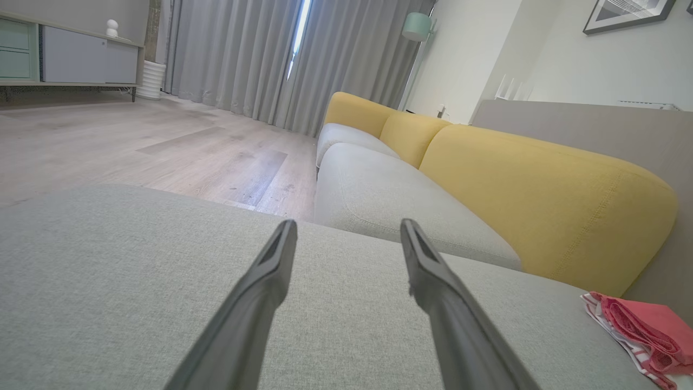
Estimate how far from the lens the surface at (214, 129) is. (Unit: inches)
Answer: Approximately 91.7 in.
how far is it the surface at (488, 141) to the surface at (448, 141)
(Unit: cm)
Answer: About 32.3 cm.
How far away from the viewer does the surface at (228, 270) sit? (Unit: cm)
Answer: Around 26.6 cm.
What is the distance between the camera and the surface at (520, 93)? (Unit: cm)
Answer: Roughly 173.9 cm from the viewpoint.
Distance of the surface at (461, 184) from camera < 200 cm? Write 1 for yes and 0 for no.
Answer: 1
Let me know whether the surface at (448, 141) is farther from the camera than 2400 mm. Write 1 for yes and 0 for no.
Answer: 0
